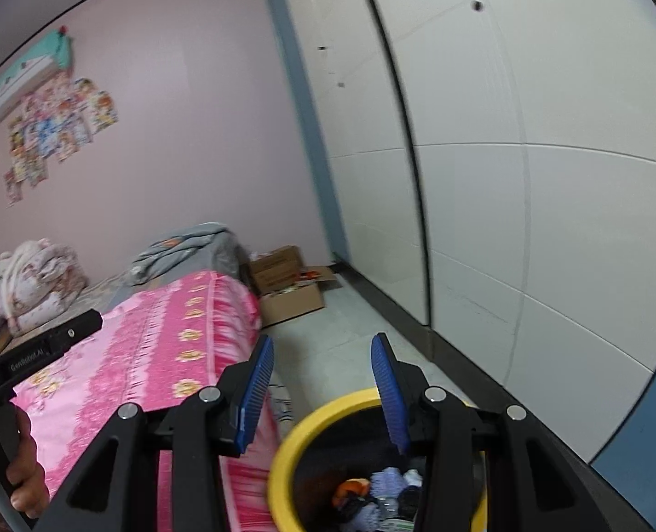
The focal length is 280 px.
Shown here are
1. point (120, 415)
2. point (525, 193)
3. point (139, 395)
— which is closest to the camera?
point (120, 415)

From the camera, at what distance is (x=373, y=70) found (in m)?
0.74

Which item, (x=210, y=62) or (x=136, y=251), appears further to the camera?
(x=136, y=251)

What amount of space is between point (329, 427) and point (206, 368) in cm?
24.2

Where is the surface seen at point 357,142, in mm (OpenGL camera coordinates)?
(117, 492, -1049)

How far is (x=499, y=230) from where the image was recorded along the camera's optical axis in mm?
541

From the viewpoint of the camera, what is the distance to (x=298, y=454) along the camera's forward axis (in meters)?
0.30

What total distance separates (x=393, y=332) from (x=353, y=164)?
0.80 metres

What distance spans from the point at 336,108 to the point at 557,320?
112.5cm

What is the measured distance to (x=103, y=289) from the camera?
130.6 cm

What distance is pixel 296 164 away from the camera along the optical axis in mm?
1767

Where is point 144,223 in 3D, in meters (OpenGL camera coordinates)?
(-1.213, 0.288, -1.570)

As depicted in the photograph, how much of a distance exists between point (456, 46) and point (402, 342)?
45.40 inches

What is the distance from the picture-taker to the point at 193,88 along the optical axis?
1396 millimetres

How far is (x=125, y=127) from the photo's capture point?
4.335ft

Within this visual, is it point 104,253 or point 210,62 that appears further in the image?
point 104,253

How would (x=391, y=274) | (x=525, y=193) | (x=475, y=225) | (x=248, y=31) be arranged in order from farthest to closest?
(x=248, y=31)
(x=391, y=274)
(x=475, y=225)
(x=525, y=193)

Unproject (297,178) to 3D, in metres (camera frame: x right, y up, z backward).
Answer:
(-0.198, 0.582, -1.799)

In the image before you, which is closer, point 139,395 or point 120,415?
point 120,415

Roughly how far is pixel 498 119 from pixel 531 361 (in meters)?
0.55

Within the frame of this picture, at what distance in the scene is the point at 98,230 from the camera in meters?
1.46

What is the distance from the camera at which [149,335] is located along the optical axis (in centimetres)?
56.8

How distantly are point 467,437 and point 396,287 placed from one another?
3.758ft
